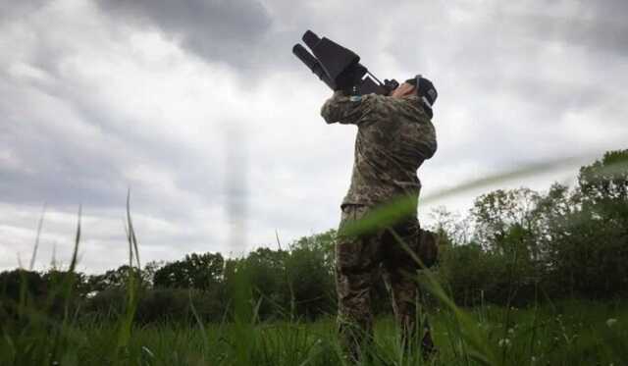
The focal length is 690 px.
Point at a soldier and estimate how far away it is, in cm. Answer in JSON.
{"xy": [376, 187], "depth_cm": 421.4}
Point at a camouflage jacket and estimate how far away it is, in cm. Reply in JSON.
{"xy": [384, 144], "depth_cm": 429.2}
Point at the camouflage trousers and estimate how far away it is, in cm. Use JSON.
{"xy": [363, 278], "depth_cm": 412.8}
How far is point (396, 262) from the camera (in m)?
4.160
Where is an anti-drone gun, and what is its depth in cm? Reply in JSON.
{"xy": [340, 67], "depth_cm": 470.1}
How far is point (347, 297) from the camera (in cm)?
408.2
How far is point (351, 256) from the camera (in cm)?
407.4
